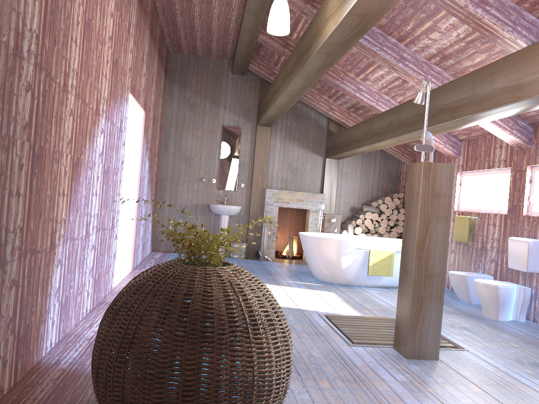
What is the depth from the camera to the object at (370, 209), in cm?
872.1
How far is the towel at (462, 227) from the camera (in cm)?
657.3
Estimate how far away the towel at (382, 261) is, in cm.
628.9
